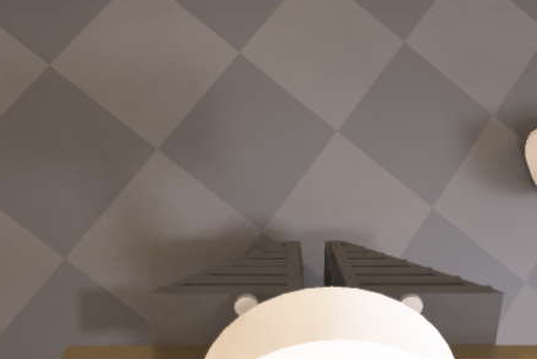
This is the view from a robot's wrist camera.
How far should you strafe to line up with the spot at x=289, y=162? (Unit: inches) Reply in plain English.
The left/right displacement of the spot at x=289, y=162 relative to the tool tip is 0.3 inches to the left.
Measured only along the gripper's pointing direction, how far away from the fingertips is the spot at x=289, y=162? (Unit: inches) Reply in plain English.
Looking down the gripper's axis, the fingertips are behind the spot at x=289, y=162 by 1.0 inches.
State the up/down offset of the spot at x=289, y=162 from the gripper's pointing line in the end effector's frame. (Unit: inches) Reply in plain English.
In the tool frame, the up-or-down offset from the tool line to the spot at x=289, y=162 is 1.0 inches up.
